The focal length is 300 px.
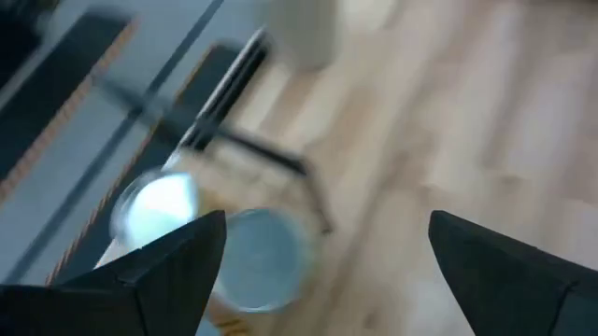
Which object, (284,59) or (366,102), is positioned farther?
(284,59)

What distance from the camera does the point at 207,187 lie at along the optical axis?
0.325m

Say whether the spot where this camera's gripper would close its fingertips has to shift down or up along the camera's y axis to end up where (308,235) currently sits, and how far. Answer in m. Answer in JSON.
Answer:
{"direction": "down", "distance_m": 0.042}

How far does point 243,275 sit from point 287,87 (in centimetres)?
28.4

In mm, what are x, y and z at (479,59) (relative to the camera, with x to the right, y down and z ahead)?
(220, -138, 370)

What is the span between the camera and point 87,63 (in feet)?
5.687

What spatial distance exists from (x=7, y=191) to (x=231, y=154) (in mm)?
1675

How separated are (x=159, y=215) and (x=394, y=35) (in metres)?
0.367

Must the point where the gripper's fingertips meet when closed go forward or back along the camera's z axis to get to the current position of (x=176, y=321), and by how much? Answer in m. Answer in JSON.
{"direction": "back", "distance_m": 0.037}

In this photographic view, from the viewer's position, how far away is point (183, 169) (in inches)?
13.31

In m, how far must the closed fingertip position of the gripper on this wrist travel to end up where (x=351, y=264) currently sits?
0.221

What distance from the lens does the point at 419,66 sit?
0.382m

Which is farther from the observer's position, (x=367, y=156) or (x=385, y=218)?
(x=367, y=156)

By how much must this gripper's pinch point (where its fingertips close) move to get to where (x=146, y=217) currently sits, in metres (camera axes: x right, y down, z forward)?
(-0.122, 0.015, 0.107)

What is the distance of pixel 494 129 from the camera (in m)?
0.335

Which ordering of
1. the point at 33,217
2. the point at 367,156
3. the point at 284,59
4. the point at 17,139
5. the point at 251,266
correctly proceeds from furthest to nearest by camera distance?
the point at 17,139
the point at 33,217
the point at 284,59
the point at 367,156
the point at 251,266

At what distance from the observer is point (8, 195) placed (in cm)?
140.1

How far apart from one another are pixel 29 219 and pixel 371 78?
1628 mm

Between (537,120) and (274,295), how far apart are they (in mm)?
340

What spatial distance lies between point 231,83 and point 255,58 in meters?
0.051

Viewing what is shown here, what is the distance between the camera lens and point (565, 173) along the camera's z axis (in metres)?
0.305

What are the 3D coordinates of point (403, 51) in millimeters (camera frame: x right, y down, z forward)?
(133, -156, 395)

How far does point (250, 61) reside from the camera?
0.418 meters

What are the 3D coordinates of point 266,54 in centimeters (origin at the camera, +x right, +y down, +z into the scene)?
(-5.0, -16.8, 43.5)

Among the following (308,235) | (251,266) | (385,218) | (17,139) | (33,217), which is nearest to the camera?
(251,266)

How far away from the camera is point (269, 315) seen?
0.271 metres

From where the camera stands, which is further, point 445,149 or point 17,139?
point 17,139
